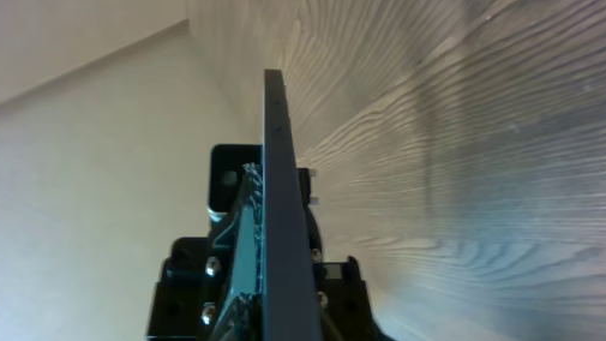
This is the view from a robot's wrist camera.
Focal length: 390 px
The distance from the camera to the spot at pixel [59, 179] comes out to 77.3 cm.
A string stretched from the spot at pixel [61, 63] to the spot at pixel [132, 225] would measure 34.0 cm.
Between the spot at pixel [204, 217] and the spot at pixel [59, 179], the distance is 30.4 cm.
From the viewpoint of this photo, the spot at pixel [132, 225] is 79.5 cm away.
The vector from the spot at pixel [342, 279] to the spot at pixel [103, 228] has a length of 72.7 cm.
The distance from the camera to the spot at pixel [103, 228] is 78.1 cm.
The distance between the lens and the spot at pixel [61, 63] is 70.9 cm.
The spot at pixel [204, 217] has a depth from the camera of 83.3 cm.
